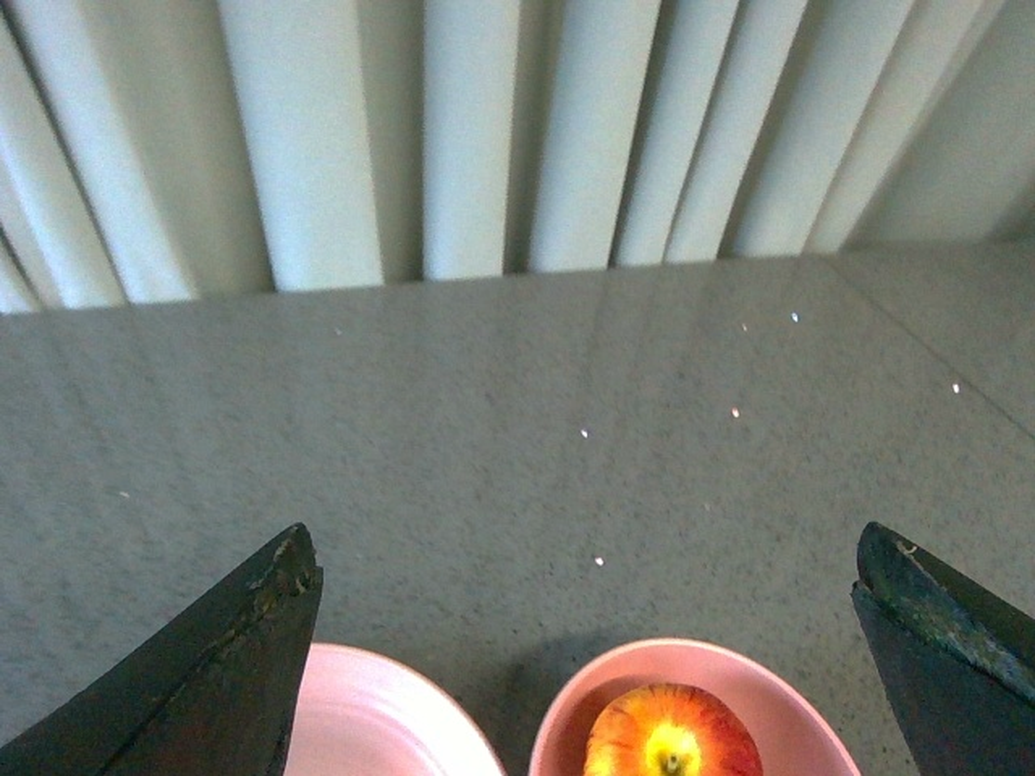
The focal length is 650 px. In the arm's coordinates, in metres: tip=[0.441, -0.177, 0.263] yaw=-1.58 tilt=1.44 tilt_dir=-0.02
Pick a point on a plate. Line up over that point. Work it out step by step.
Plate: pixel (380, 720)
Spot straight below the gripper: below the image
Offset right in the image ≈ -0.042 m
Offset up in the image ≈ 0.072 m
Image right, in the arm's axes = (cos(yaw), sin(yaw)) = (cos(-1.58), sin(-1.58)) = (-0.009, -1.000)
Image up, in the arm's axes = (-sin(yaw), cos(yaw)) = (1.000, -0.009)
Move = offset right * image right + offset up * image up = -0.042 * (-0.009, -1.000) + 0.072 * (1.000, -0.009) = (0.072, 0.041) m
New position = tip + move = (0.441, -0.177) + (0.072, 0.041) = (0.513, -0.136) m
Length of the move = sqrt(0.072^2 + 0.041^2) = 0.083 m
Lined up before the move (within 0.02 m)? 0.083 >= 0.02, so no
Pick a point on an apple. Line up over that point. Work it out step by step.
Apple: pixel (671, 738)
Spot straight below the gripper: below the image
Offset right in the image ≈ 0.075 m
Offset up in the image ≈ 0.051 m
Image right, in the arm's axes = (cos(yaw), sin(yaw)) = (cos(-1.58), sin(-1.58)) = (-0.009, -1.000)
Image up, in the arm's axes = (-sin(yaw), cos(yaw)) = (1.000, -0.009)
Move = offset right * image right + offset up * image up = 0.075 * (-0.009, -1.000) + 0.051 * (1.000, -0.009) = (0.050, -0.075) m
New position = tip + move = (0.441, -0.177) + (0.050, -0.075) = (0.491, -0.252) m
Length of the move = sqrt(0.050^2 + (-0.075)^2) = 0.090 m
Lined up before the move (within 0.02 m)? 0.090 >= 0.02, so no
